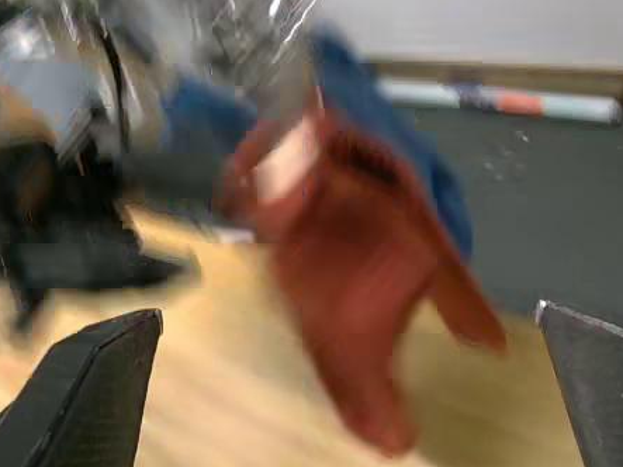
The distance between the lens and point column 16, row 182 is one hundred eighty-three millimetres.
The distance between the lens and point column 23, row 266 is one hundred ninety millimetres.
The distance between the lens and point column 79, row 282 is one hundred ninety-two millimetres.
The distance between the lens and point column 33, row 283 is one hundred ninety-four millimetres.
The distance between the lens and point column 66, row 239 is one hundred ninety-one millimetres.
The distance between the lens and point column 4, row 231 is one hundred eighty-three millimetres.
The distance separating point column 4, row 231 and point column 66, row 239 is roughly twenty millimetres.
